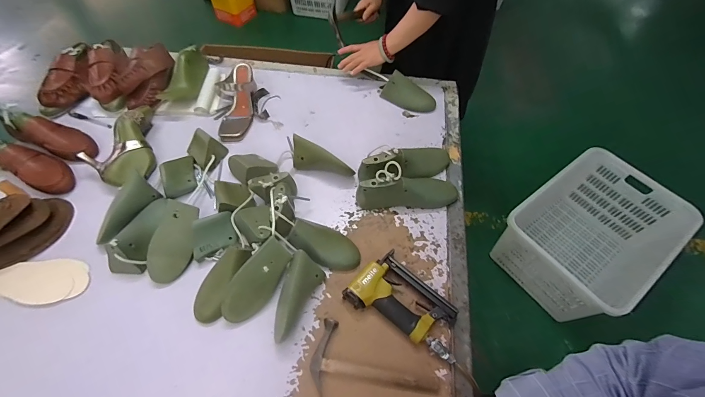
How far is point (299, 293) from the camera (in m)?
0.591
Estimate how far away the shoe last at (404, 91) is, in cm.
94.3
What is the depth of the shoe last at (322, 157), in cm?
79.9
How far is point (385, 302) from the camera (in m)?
0.610
